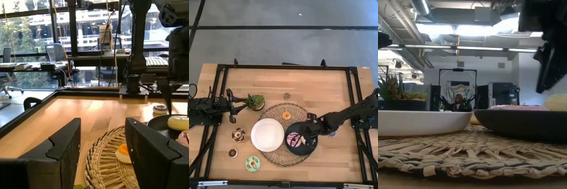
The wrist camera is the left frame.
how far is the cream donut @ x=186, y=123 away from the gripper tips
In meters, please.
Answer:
0.393 metres
